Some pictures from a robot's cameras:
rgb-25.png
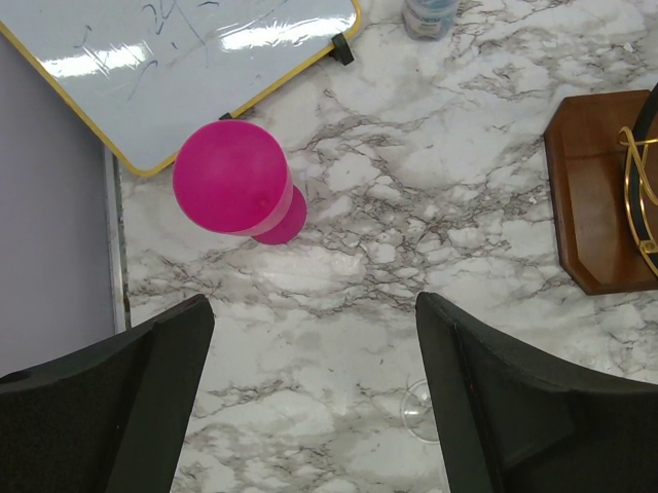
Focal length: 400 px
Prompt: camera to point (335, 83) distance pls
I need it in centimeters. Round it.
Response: 46 cm or so.

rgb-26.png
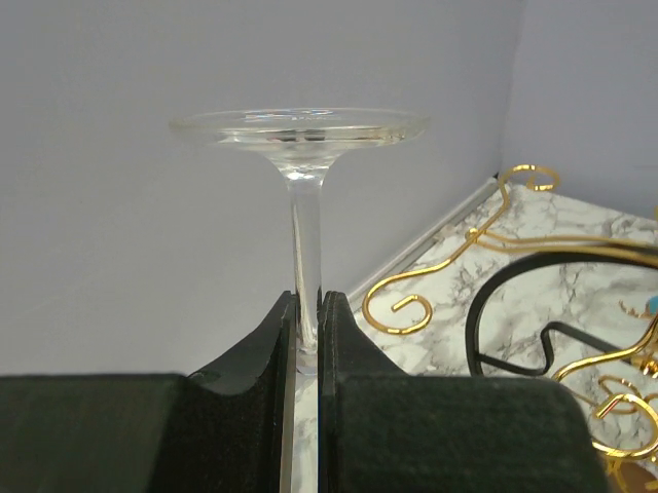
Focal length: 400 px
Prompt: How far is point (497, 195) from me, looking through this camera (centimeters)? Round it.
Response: Somewhere near 84 cm.

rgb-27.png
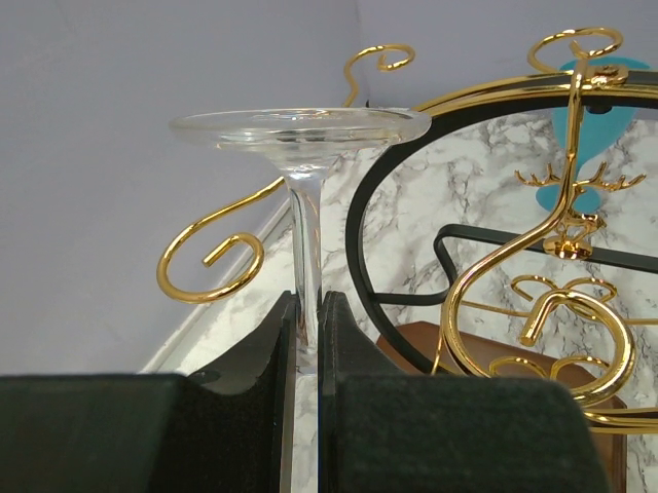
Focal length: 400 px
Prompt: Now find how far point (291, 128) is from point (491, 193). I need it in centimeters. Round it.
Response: ~51 cm

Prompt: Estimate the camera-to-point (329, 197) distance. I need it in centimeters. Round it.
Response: About 62 cm.

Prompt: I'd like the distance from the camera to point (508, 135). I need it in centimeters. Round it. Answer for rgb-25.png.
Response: That's 45 cm.

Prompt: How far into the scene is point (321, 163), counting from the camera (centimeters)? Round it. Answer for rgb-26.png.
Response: 12 cm from the camera.

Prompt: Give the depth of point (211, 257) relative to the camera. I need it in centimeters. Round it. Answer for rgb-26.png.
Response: About 45 cm.

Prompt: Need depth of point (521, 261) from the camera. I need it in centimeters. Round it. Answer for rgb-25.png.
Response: Roughly 44 cm.

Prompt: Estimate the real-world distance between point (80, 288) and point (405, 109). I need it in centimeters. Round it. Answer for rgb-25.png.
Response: About 40 cm apart.

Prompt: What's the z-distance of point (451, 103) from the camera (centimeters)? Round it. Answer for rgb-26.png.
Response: 68 cm from the camera.

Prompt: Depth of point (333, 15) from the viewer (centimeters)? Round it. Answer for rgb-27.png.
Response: Looks like 67 cm.

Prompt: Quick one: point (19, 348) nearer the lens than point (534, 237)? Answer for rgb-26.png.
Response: Yes

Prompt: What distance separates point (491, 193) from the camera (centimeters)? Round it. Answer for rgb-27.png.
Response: 56 cm from the camera.

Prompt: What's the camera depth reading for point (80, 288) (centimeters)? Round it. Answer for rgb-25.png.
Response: About 42 cm.

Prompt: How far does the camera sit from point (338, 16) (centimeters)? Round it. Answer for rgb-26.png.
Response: 44 cm from the camera.

